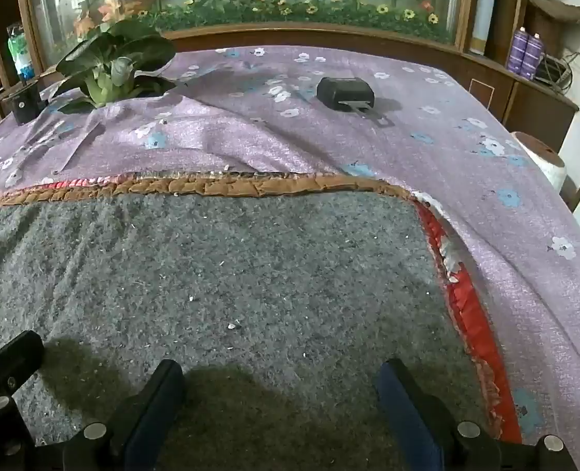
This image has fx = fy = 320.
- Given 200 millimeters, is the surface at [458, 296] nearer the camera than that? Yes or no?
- yes
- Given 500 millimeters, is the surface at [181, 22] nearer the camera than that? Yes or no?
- no
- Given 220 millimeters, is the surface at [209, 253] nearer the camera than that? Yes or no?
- yes
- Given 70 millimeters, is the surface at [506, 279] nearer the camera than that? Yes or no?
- no
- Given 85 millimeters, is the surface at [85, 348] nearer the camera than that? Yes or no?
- no
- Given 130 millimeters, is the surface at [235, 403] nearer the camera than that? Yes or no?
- yes
